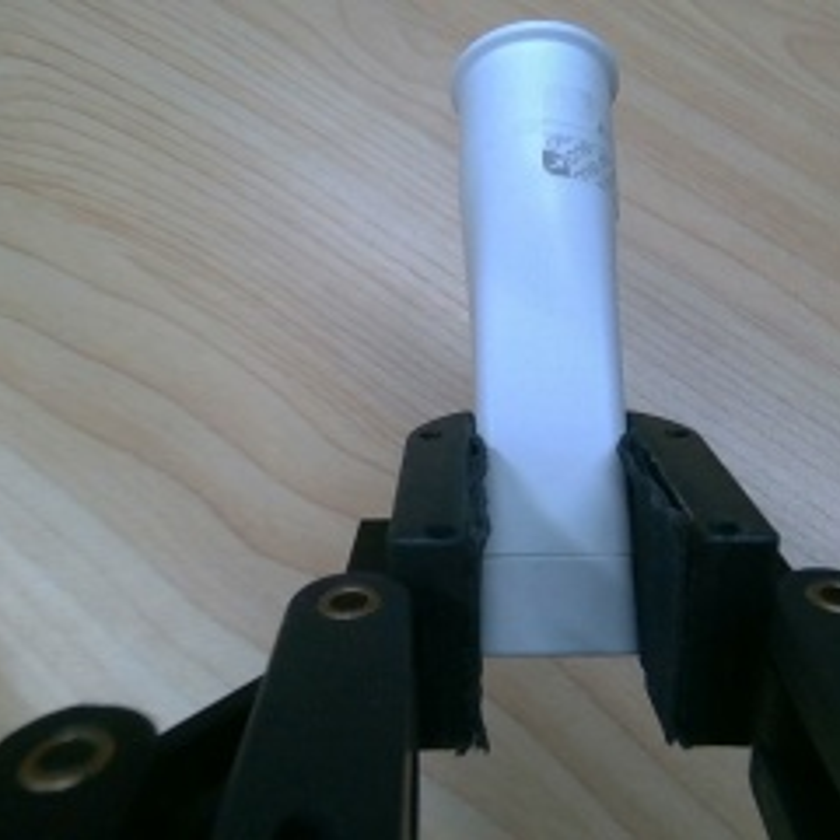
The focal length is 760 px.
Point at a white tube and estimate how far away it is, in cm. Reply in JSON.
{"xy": [537, 71], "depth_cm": 9.8}
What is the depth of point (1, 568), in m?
0.156
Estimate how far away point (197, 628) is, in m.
0.151
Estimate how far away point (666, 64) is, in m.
0.199
